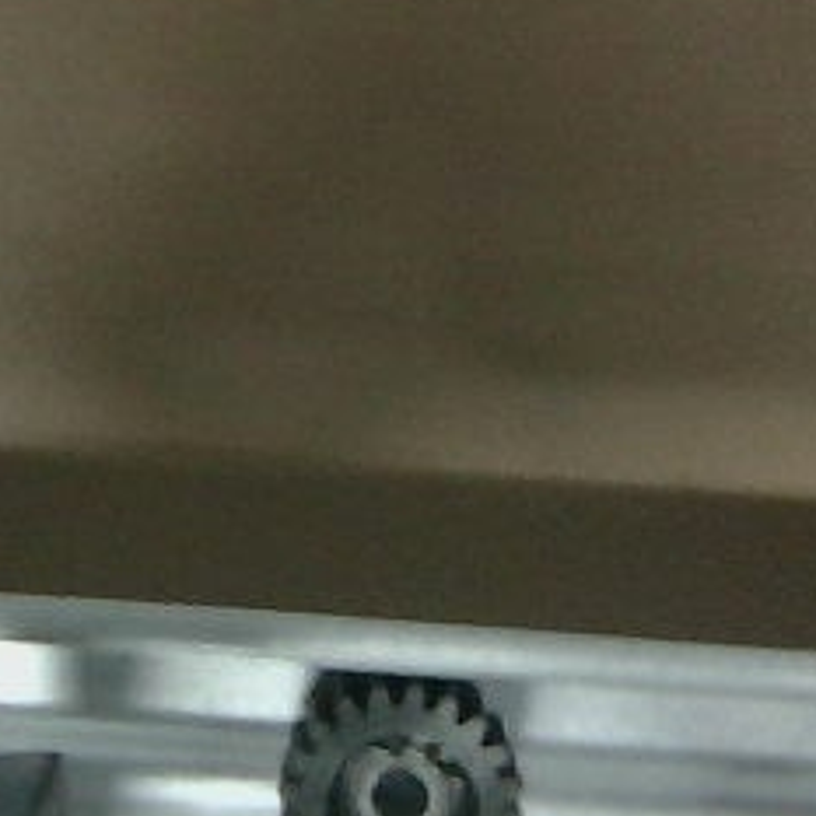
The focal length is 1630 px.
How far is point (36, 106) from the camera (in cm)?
15.1
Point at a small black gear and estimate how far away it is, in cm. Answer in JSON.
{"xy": [397, 786], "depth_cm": 14.7}
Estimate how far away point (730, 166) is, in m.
0.15
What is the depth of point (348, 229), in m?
0.15
